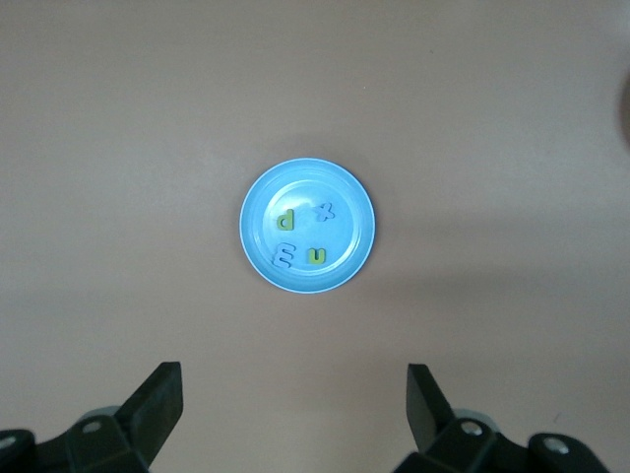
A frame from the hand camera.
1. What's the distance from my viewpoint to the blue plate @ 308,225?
58.3 cm
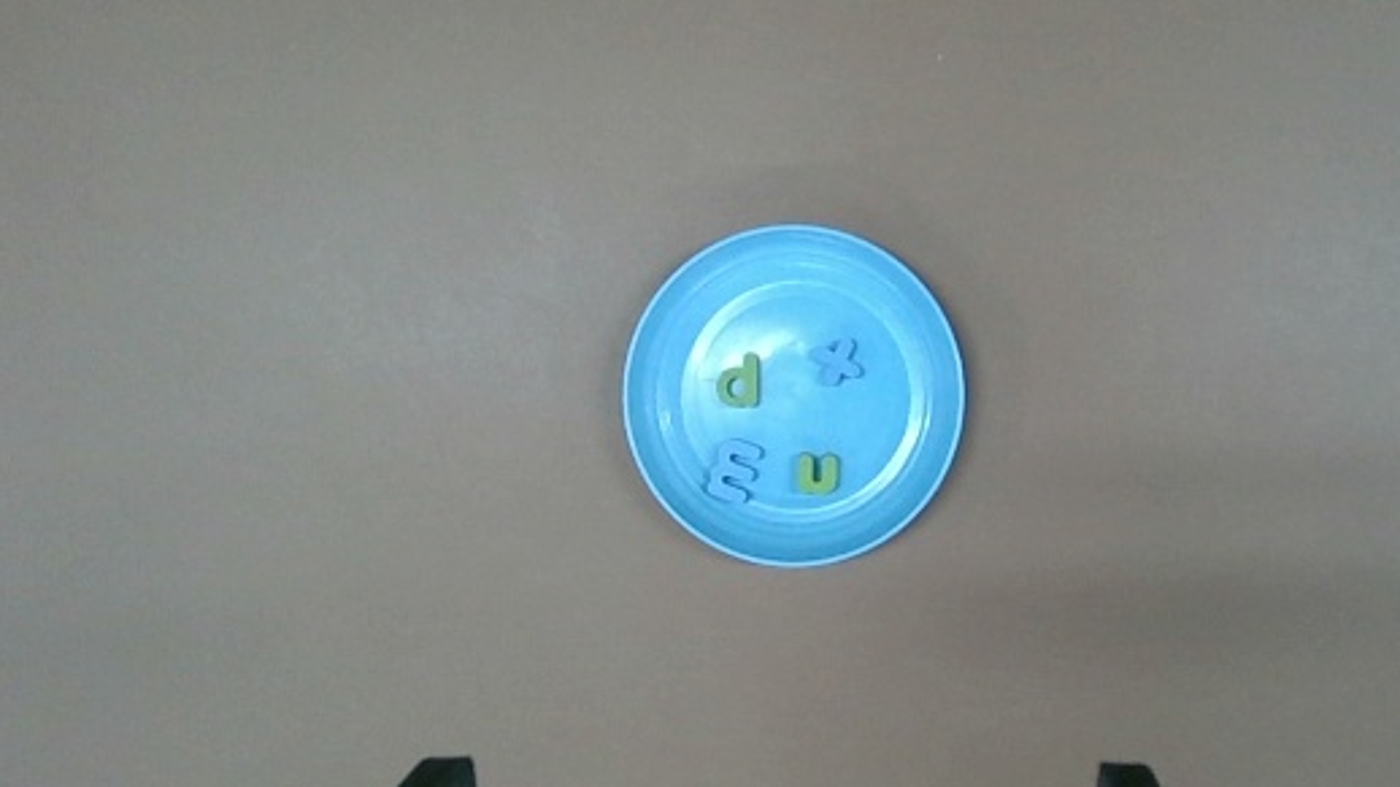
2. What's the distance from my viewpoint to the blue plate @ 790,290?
63.1 cm
